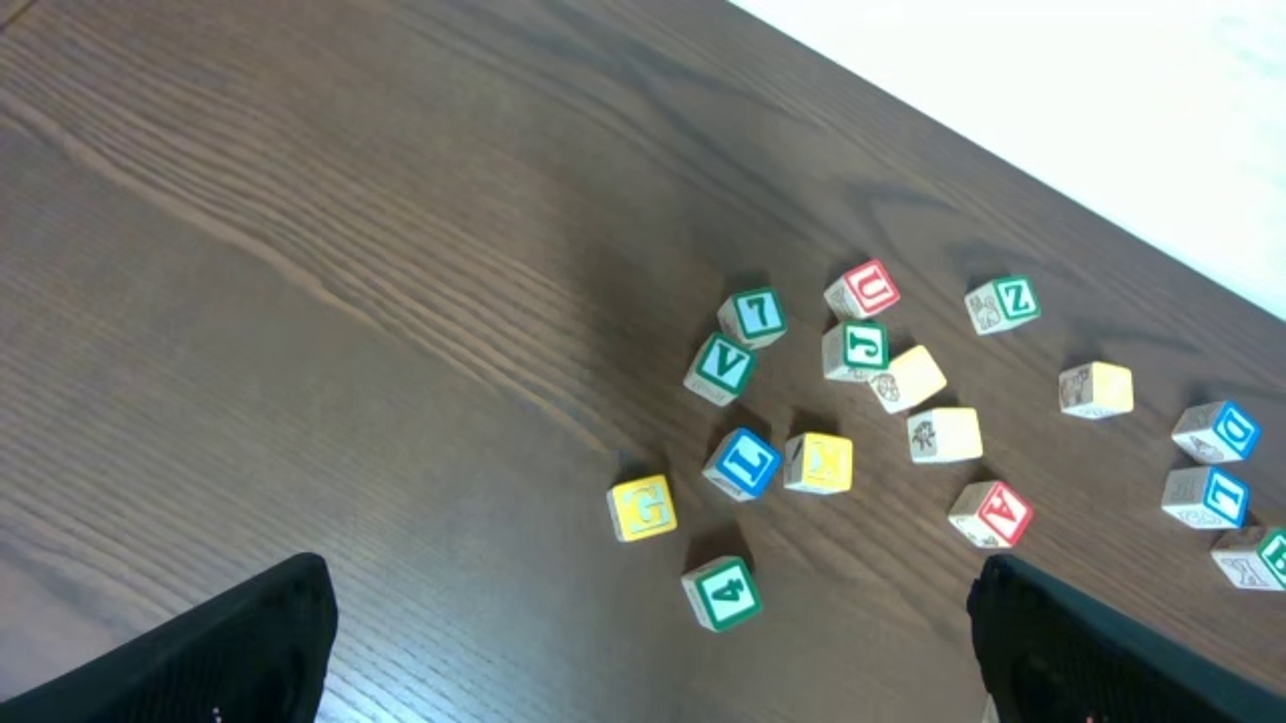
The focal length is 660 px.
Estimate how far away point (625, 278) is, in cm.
42.1
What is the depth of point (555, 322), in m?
0.405
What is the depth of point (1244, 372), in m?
0.488
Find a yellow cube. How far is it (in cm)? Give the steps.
Pixel: (639, 503)
Endpoints: (612, 515), (671, 502)
Size in the image = √((671 − 612)² + (515 − 502)²) = 60 px
True size ≈ 3.3 cm
Distance from the camera = focal length × true size / size in the image = 660 × 3.3 / 60 = 36.3 cm
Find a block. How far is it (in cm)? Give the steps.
Pixel: (720, 589)
Endpoints: (707, 563), (737, 623)
Size in the image = √((737 − 707)² + (623 − 563)²) = 67 px
True size ≈ 3.4 cm
Distance from the camera = focal length × true size / size in the image = 660 × 3.4 / 67 = 33.5 cm
